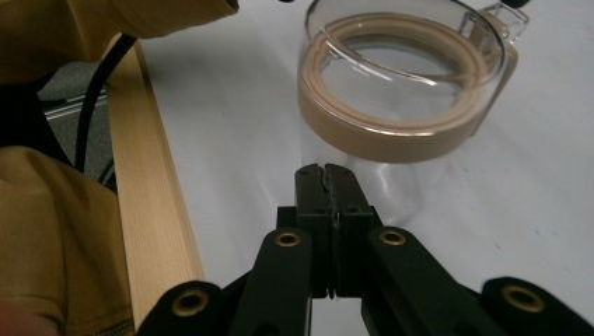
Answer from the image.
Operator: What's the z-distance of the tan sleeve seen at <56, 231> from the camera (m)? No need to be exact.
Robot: 0.19 metres.
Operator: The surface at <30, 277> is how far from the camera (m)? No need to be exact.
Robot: 0.16 metres.
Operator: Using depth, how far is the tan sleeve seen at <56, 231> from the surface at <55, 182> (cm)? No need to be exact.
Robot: 5 centimetres.
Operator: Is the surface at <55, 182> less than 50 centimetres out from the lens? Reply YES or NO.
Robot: YES.
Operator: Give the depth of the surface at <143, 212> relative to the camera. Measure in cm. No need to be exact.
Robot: 20 centimetres.
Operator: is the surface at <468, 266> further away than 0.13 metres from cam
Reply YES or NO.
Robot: YES.
